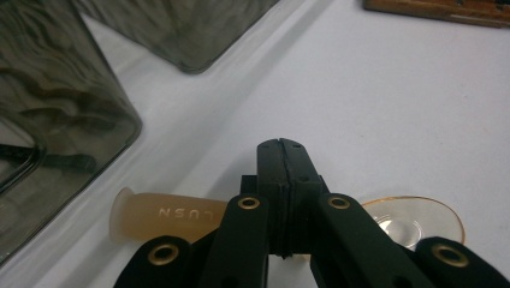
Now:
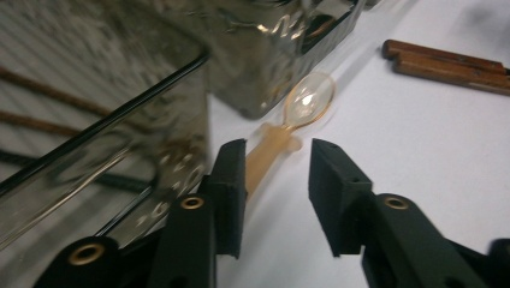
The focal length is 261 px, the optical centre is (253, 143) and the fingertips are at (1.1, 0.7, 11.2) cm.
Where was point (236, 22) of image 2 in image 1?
out of view
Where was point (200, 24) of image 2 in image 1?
out of view
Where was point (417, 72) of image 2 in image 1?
[390, 7]
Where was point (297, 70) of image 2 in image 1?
[243, 11]
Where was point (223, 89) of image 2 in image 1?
[156, 42]
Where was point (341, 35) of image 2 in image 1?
out of view
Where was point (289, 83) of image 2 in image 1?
[234, 28]
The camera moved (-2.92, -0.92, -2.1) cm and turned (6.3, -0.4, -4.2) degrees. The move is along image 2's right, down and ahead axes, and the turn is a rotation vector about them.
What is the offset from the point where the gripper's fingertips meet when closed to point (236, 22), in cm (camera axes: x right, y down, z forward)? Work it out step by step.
In image 1: out of view, so can't triangulate
Estimated depth ~ 11.9 cm
Right of the camera = (x - centre x) * depth / focal length = (236 - 253) * 11.9 / 261 = -0.8 cm
Down from the camera = (y - centre y) * depth / focal length = (22 - 143) * 11.9 / 261 = -5.5 cm
From the fingertips = (right, down, depth) - fingertips = (-0.8, -5.5, 11.9) - (1.1, 0.7, 11.2) = (-1.9, -6.2, 0.7) cm
Between the fingers? no
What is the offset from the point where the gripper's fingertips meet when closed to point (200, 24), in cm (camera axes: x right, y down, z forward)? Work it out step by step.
In image 1: out of view, so can't triangulate
Estimated depth ~ 13.5 cm
Right of the camera = (x - centre x) * depth / focal length = (200 - 253) * 13.5 / 261 = -2.7 cm
Down from the camera = (y - centre y) * depth / focal length = (24 - 143) * 13.5 / 261 = -6.2 cm
From the fingertips = (right, down, depth) - fingertips = (-2.7, -6.2, 13.5) - (1.1, 0.7, 11.2) = (-3.8, -6.9, 2.3) cm
Between the fingers? no
